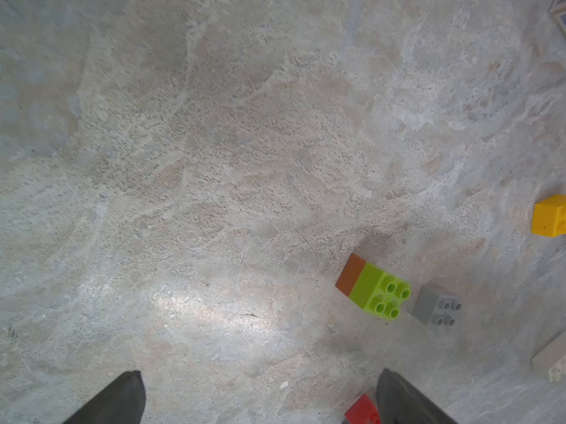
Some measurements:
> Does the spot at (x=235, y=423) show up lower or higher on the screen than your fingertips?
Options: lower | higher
lower
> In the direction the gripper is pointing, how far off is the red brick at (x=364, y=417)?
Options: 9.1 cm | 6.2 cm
9.1 cm
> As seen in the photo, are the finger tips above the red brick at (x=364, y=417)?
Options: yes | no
yes
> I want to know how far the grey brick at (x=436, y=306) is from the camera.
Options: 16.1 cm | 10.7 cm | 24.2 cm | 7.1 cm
24.2 cm
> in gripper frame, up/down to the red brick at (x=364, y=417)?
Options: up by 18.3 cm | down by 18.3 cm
down by 18.3 cm
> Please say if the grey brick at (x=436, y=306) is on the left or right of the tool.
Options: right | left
right
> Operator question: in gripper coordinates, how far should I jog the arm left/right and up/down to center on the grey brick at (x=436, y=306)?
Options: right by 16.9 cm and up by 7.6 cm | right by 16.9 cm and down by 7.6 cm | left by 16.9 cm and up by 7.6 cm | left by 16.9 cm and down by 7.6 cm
right by 16.9 cm and down by 7.6 cm
